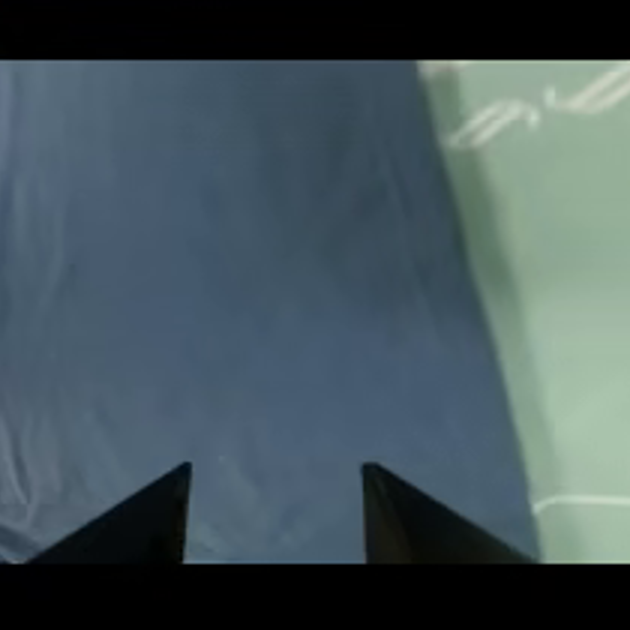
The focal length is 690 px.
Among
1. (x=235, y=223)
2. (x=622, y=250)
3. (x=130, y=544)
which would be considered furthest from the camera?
(x=235, y=223)

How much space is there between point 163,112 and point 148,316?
0.092 metres

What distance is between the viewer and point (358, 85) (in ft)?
0.734

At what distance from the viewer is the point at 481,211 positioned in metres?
0.210

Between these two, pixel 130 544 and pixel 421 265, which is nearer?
pixel 130 544

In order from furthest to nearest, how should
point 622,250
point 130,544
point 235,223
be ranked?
point 235,223, point 622,250, point 130,544

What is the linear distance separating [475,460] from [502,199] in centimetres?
8.6

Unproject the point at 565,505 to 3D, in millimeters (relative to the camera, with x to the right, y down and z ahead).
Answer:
(77, 59, 216)

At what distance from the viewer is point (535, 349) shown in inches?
8.27

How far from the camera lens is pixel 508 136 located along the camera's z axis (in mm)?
200

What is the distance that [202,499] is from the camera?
0.328m

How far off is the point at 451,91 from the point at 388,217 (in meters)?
0.043

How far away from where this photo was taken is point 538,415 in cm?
21.5

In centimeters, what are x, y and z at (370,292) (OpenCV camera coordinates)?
(1.9, -0.8, 24.0)

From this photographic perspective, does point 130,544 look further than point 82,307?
No

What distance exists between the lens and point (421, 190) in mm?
220

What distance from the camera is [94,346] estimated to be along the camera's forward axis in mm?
351

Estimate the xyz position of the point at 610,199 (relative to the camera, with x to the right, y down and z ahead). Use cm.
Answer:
(7.7, -3.0, 18.9)

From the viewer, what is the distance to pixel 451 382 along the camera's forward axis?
0.754 ft

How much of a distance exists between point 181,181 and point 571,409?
172 millimetres

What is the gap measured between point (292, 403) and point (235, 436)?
41 millimetres

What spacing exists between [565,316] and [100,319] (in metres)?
0.227
